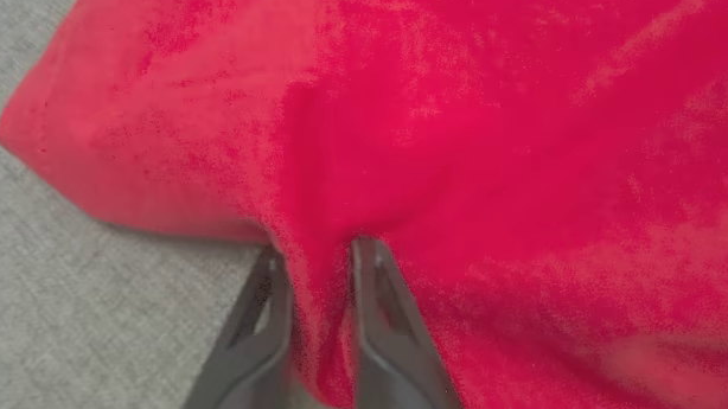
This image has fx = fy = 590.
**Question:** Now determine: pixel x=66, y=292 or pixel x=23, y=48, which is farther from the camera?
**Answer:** pixel x=23, y=48

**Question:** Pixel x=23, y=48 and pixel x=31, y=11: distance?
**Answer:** 1.6 cm

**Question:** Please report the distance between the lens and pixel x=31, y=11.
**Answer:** 16.4 cm

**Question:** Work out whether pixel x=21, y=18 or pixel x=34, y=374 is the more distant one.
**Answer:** pixel x=21, y=18

